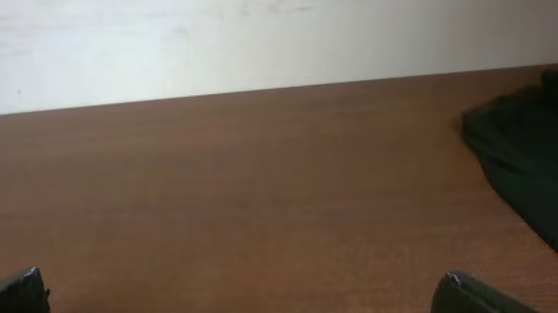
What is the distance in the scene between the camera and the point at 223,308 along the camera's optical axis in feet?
0.98

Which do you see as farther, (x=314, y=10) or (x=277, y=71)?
(x=277, y=71)

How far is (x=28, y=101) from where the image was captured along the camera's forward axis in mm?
601

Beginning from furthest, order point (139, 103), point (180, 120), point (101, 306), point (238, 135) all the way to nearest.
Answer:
point (139, 103) → point (180, 120) → point (238, 135) → point (101, 306)

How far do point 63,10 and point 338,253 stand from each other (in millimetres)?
485

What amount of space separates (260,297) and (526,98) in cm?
42.7

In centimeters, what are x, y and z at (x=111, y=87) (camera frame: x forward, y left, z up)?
(60.3, 25.5, 10.5)

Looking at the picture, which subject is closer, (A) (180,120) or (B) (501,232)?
(B) (501,232)

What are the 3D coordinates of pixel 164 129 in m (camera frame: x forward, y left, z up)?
(0.536, 0.151, 0.036)

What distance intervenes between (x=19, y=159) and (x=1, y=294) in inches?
19.53

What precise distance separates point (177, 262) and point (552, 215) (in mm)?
305

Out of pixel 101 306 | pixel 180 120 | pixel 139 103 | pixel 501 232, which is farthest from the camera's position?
pixel 139 103

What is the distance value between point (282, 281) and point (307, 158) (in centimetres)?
17.2

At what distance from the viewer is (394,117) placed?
0.53 metres

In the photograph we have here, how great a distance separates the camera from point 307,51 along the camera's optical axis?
0.60 metres

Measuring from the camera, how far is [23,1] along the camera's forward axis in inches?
20.58

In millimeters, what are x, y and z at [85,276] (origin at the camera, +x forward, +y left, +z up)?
(325, 157, -98)

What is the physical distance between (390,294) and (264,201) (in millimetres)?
143

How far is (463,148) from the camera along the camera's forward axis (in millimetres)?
462

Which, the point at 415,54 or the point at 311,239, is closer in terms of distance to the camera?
the point at 311,239

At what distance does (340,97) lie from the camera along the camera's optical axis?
1.918ft

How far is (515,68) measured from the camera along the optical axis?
64.1cm

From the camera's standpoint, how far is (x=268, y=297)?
1.002 ft
